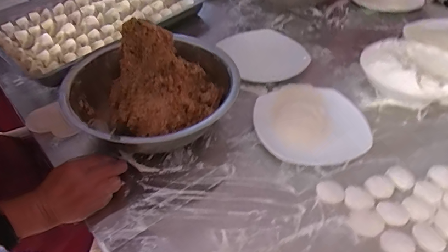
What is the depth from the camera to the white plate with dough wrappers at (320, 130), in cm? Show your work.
Edges: (253, 126), (370, 126)
Real size parallel to the image plane ≈ 19.8 cm
Size in the image = 370 - 253 = 117 px
Focal length ≈ 330 px
Depth = focal length × real size / size in the image = 330 × 19.8 / 117 = 55.8 cm
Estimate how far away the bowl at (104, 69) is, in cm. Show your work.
Edges: (58, 104), (240, 81)
Real size parallel to the image plane ≈ 30.4 cm
Size in the image = √((240 - 58)² + (104 - 81)²) = 183 px
Depth = focal length × real size / size in the image = 330 × 30.4 / 183 = 54.8 cm
